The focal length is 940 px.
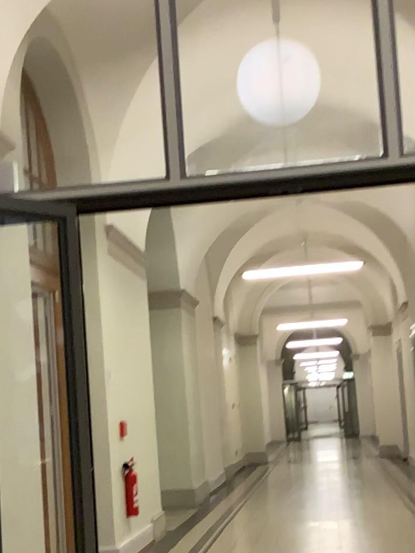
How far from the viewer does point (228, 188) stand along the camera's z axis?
3.52 m

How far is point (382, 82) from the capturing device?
358 cm

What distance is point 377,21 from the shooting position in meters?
3.61

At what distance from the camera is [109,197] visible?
11.6 feet

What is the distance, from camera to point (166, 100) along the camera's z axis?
3.66 meters
